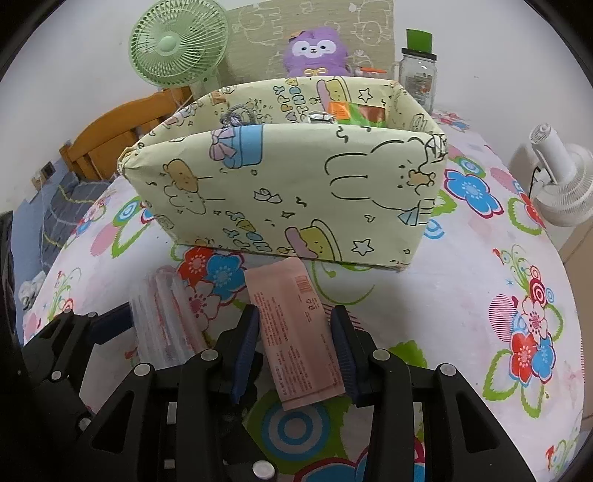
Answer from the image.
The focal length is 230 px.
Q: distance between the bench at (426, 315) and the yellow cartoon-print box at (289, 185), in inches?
~4.5in

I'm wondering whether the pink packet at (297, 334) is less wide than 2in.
Yes

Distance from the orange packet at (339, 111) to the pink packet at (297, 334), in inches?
~7.0in

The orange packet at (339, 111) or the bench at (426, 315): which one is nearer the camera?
The bench

